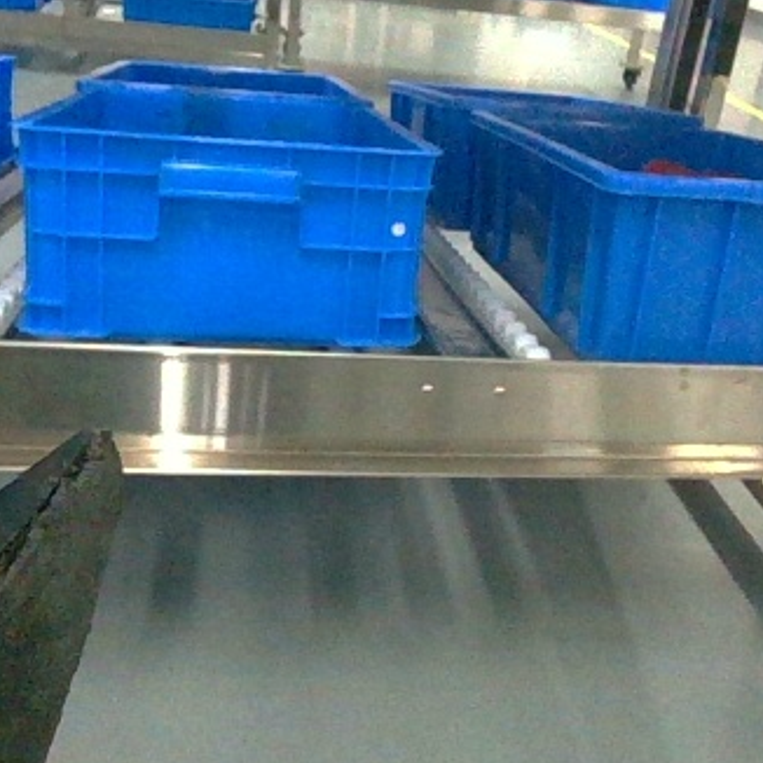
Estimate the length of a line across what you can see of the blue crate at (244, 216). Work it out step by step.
Real span ≈ 30.5 cm
Edges: (26, 209), (421, 222)
Span in pixels = √((421 − 26)² + (222 − 209)²) = 395 px
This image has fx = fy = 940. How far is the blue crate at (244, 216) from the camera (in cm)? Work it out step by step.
Depth = focal length × real span ÷ span in pixels = 940 × 30.5 ÷ 395 = 72.6 cm
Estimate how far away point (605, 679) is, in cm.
87.8
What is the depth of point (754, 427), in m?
0.781
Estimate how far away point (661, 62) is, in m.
1.525
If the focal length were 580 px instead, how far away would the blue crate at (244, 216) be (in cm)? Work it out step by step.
Depth = focal length × real span ÷ span in pixels = 580 × 30.5 ÷ 395 = 44.8 cm
